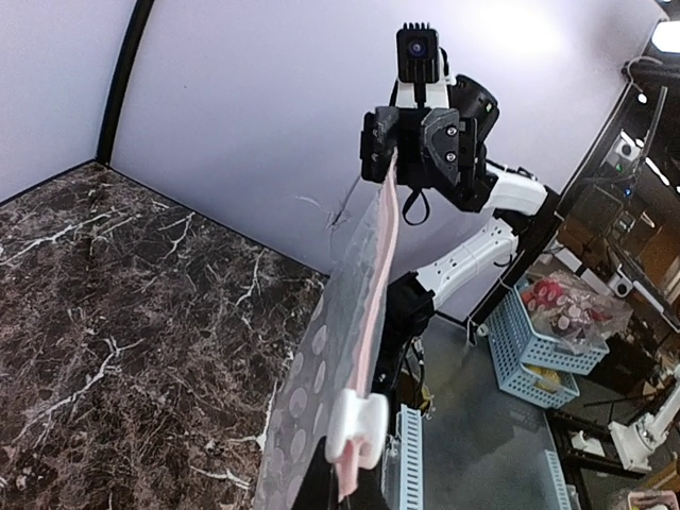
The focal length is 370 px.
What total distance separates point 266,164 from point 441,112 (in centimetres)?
54.6

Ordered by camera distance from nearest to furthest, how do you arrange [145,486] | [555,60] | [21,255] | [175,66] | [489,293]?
[145,486] < [21,255] < [555,60] < [175,66] < [489,293]

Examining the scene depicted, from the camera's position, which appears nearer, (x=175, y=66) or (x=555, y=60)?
(x=555, y=60)

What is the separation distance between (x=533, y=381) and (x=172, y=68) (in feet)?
3.41

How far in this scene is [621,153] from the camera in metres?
0.58

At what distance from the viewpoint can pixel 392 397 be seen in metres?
0.56

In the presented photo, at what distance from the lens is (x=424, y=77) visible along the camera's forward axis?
278 millimetres

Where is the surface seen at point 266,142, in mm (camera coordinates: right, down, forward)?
(-135, -237, 730)

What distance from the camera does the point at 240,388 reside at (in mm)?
457

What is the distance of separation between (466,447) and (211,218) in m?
0.72

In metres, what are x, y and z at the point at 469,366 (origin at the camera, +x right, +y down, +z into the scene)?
(0.300, 0.238, 0.732)

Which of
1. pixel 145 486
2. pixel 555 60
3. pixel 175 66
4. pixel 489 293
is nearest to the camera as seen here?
pixel 145 486

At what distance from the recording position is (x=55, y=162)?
0.61 meters

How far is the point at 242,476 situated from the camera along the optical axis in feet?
1.17

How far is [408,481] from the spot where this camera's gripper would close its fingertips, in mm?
443

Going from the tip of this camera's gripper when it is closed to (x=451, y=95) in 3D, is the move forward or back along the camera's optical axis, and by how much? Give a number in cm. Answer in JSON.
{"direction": "forward", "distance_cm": 25.5}

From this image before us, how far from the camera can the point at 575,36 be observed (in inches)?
20.68

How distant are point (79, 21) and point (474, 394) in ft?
3.49

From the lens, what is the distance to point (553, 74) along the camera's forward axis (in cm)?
57.6

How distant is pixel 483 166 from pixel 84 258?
0.59 meters

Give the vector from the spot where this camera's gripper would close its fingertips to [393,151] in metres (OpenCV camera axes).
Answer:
(0.048, -0.139, 0.191)

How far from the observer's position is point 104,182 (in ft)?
2.21

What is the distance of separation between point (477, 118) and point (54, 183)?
2.478 ft

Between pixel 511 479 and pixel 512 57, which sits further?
pixel 512 57

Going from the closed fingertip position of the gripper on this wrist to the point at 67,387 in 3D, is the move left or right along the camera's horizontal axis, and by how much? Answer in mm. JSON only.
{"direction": "left", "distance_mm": 310}

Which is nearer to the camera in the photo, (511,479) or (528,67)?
(511,479)

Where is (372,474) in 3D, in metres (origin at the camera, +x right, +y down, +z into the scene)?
(0.009, 0.048, 0.070)
